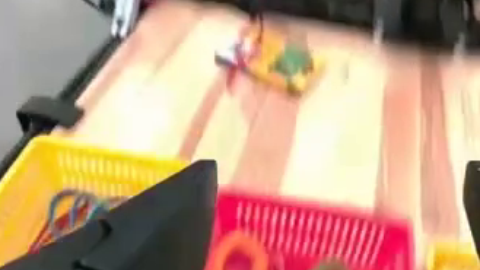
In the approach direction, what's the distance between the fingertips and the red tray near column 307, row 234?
The red tray near column 307, row 234: 219 mm.
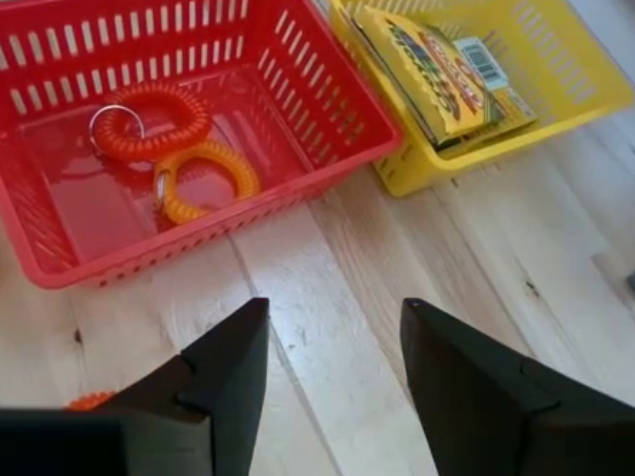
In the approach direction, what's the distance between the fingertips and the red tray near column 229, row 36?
The red tray near column 229, row 36: 165 mm.
